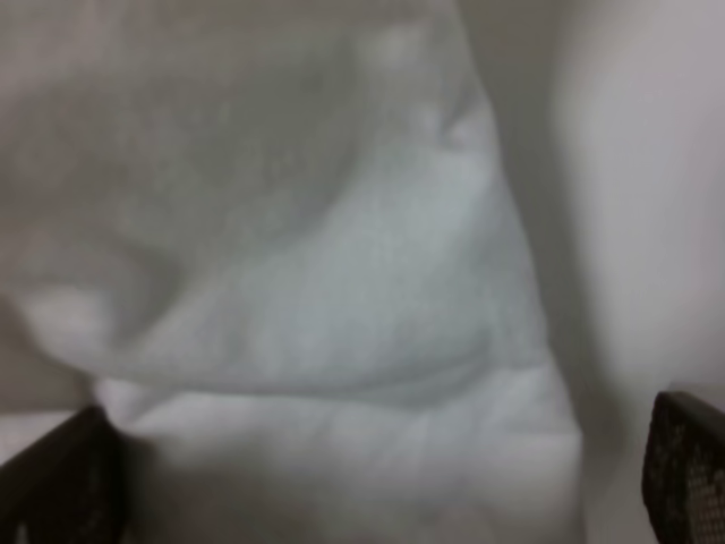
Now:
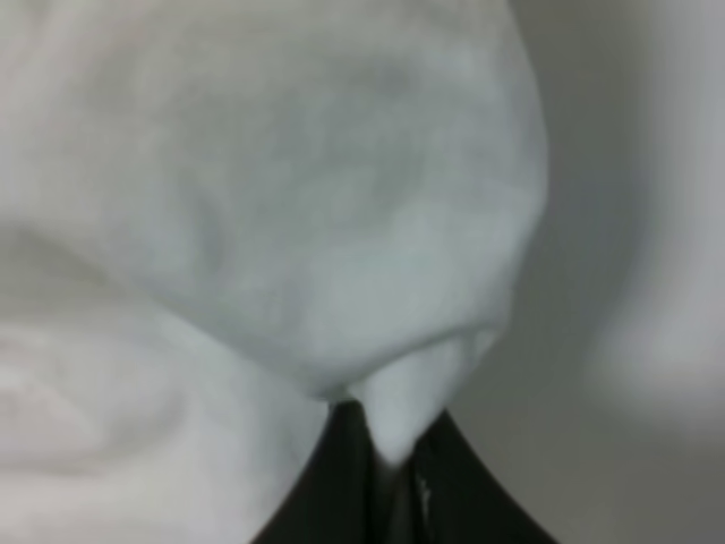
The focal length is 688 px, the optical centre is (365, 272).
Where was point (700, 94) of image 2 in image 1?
out of view
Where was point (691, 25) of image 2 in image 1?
out of view
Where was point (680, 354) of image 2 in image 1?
out of view
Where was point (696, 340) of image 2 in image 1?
out of view
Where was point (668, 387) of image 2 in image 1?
out of view
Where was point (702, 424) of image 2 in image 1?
out of view
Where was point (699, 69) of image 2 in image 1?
out of view
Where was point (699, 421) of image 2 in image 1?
out of view
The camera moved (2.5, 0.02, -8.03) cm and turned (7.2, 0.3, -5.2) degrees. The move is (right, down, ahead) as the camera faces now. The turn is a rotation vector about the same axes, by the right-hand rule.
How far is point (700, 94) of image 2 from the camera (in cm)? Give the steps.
In image 1: out of view, so can't triangulate
Depth ~ 17.9 cm
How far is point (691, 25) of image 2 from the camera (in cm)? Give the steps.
In image 1: out of view, so can't triangulate
Depth ~ 17.5 cm
